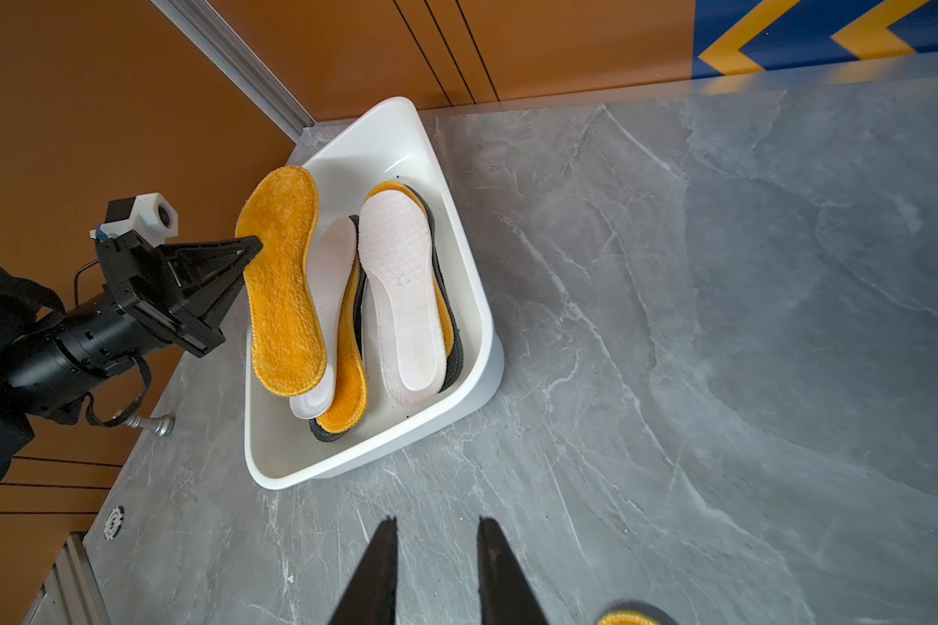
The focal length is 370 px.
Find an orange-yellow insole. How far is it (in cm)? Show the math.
Location: (279, 216)
Opposite edges: (275, 170), (286, 396)
Span in the image = √((286 − 275)² + (396 − 170)²) = 226 px
Real span ≈ 21.4 cm
Distance from the camera = focal length × real span / span in the image = 370 × 21.4 / 226 = 35.0 cm
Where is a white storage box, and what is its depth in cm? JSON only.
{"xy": [383, 149], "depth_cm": 46.3}
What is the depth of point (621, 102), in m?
0.357
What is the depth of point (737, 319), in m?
0.249
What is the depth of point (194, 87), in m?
0.572
